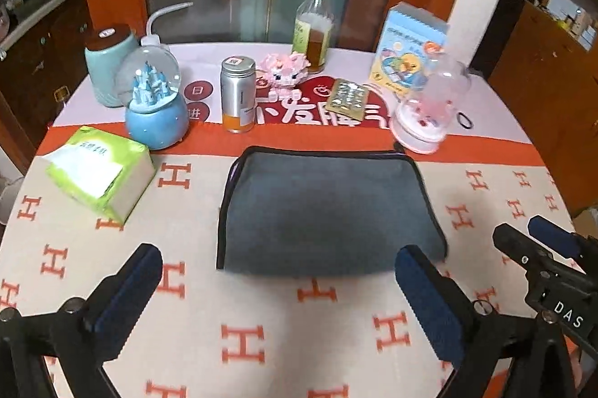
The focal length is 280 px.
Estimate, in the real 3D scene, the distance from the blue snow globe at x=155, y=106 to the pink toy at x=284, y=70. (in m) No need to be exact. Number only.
0.22
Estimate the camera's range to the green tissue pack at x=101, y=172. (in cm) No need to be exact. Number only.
29
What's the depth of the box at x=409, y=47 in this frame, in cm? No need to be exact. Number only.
47
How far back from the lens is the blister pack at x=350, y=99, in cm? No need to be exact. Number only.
51
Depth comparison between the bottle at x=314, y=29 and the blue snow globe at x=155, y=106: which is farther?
bottle
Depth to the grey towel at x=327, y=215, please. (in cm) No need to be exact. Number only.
35
